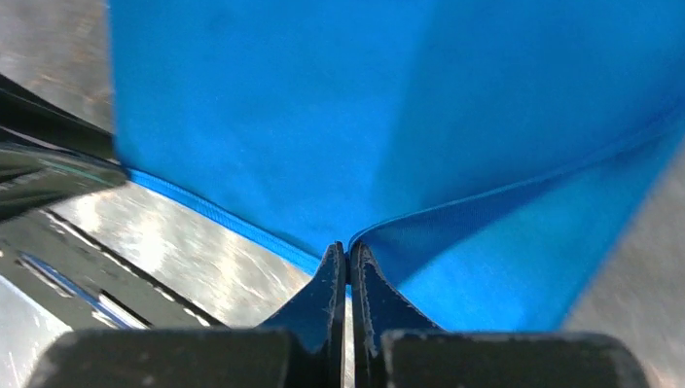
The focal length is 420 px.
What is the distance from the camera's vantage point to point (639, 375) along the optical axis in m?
0.031

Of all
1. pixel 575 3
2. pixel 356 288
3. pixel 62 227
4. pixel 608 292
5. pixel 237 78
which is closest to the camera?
pixel 356 288

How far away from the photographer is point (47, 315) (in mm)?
403

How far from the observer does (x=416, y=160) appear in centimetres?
17.1

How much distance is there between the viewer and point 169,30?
0.694 ft

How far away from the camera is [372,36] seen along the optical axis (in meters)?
0.163

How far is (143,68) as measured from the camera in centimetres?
22.8

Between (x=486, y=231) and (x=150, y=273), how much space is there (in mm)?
236

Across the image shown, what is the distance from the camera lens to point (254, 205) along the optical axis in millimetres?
223

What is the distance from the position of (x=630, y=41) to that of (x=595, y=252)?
7.1 centimetres

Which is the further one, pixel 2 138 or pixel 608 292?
pixel 2 138

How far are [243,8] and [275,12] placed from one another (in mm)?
17

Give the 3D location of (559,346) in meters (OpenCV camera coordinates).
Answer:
(0.017, 0.012, 0.032)

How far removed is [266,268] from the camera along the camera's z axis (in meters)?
0.238

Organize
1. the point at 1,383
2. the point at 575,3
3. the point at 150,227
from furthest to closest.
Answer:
the point at 1,383 > the point at 150,227 > the point at 575,3

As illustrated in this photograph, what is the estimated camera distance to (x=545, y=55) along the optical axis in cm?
13.7

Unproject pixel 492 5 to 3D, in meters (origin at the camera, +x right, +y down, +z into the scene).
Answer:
(0.050, -0.063, 0.140)

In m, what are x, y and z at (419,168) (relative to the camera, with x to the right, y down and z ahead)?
(0.032, -0.010, 0.172)

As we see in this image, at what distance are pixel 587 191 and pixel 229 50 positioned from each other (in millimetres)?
162

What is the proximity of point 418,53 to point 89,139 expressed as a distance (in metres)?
0.194

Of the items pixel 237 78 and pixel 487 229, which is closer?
pixel 487 229

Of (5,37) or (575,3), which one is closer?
(575,3)

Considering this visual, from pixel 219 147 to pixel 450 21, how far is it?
13.0cm
